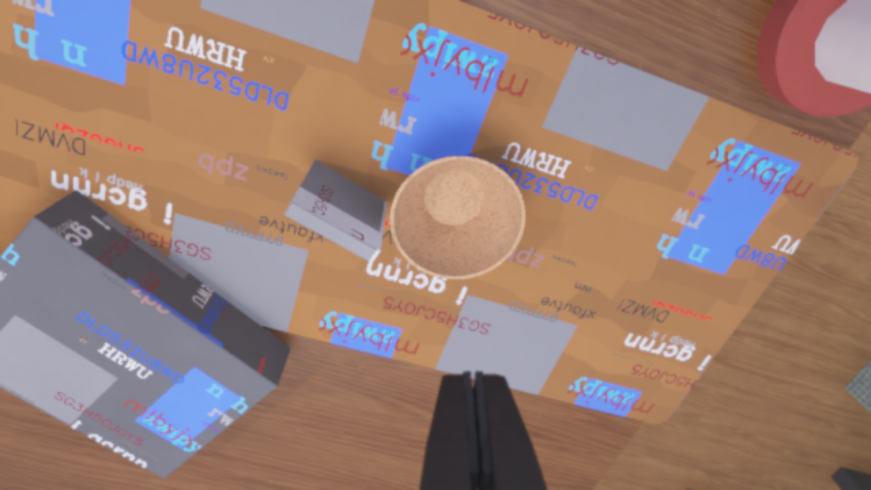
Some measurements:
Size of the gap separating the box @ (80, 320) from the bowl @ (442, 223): 14 cm
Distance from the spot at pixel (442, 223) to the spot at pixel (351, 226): 8 cm
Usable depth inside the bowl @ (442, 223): 4 cm
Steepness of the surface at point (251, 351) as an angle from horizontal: 90°
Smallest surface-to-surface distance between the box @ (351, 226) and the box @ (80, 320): 12 cm
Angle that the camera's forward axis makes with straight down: 28°
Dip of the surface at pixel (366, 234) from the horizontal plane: 89°
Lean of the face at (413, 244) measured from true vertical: 24°
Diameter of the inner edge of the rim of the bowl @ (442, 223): 8 cm
